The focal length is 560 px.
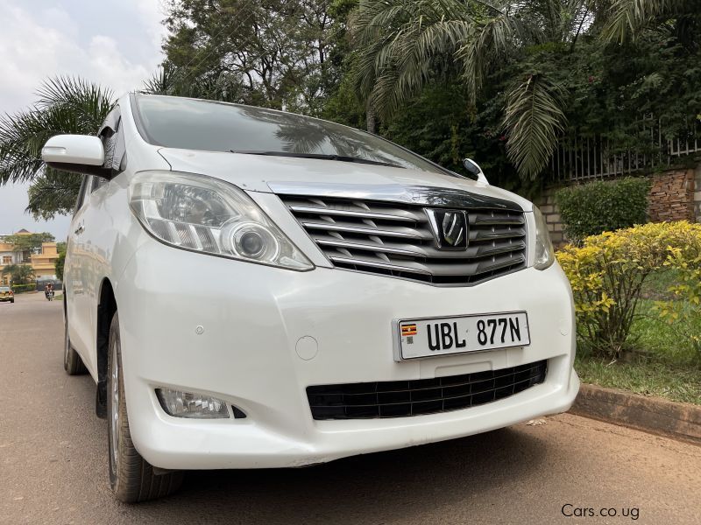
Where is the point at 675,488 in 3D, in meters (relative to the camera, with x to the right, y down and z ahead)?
(1.24, 0.87, 2.13)

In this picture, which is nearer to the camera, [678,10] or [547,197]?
[678,10]

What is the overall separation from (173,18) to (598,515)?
23.7 metres

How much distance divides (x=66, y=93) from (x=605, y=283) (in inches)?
418

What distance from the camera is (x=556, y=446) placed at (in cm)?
259

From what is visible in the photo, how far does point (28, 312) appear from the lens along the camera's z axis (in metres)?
12.3

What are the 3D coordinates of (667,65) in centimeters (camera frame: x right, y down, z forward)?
(445, -278, 784)

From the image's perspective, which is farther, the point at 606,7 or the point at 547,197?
the point at 547,197

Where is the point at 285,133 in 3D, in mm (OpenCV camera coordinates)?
(-332, -656, 2830)

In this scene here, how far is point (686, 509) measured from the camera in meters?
1.96

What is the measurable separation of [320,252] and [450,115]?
9.56 metres

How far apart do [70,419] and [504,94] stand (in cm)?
818

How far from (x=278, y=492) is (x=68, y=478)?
3.12 ft

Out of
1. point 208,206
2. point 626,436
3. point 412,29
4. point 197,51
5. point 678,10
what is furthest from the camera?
point 197,51

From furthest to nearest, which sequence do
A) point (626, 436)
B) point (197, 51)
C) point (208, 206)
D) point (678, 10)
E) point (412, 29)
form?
point (197, 51)
point (412, 29)
point (678, 10)
point (626, 436)
point (208, 206)

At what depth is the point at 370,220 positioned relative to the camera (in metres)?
1.84

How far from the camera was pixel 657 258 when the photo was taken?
3.07m

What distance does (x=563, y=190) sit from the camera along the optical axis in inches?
332

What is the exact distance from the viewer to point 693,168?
775 cm

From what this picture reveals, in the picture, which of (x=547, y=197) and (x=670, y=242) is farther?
(x=547, y=197)

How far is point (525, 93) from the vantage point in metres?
8.38

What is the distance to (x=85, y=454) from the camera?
2654mm

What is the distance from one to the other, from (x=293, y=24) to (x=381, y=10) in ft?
38.0
